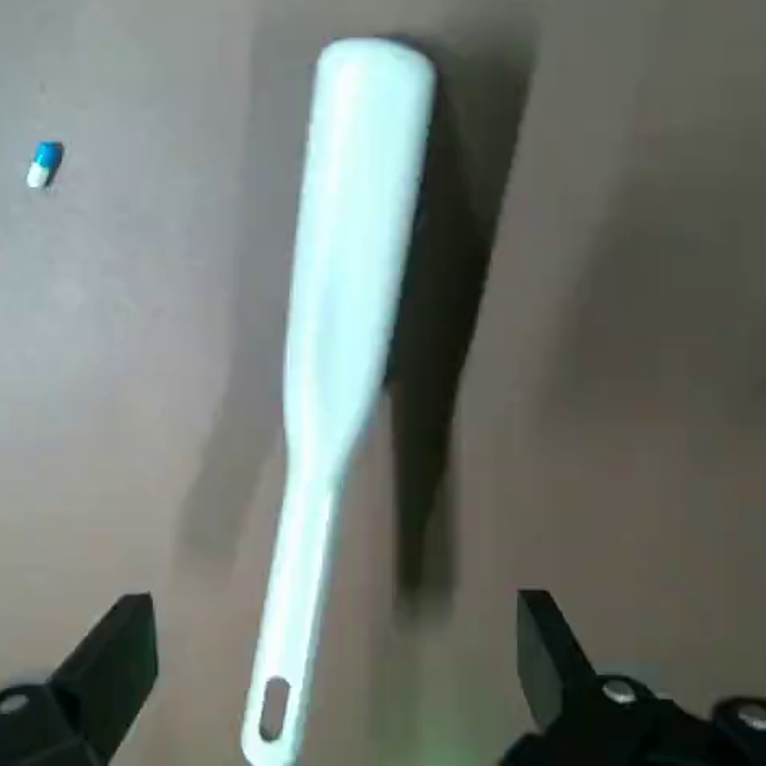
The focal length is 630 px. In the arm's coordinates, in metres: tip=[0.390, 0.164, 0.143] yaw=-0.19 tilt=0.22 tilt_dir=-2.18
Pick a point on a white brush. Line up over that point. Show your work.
White brush: at (376, 83)
Going straight down, the gripper lands at: (385, 402)
Offset right in the picture: about 0.001 m
Offset up in the picture: about 0.128 m
Picture right, in the arm's axes = (cos(yaw), sin(yaw)) = (cos(-0.19), sin(-0.19)) = (0.982, -0.189)
Picture up, in the arm's axes = (-sin(yaw), cos(yaw)) = (0.189, 0.982)
Move = offset right * picture right + offset up * picture up = 0.001 * (0.982, -0.189) + 0.128 * (0.189, 0.982) = (0.025, 0.126) m
New position = tip + move = (0.390, 0.164) + (0.025, 0.126) = (0.415, 0.290) m
Length of the move = sqrt(0.025^2 + 0.126^2) = 0.128 m
Lined up already (within 0.02 m)? 0.128 >= 0.02, so no
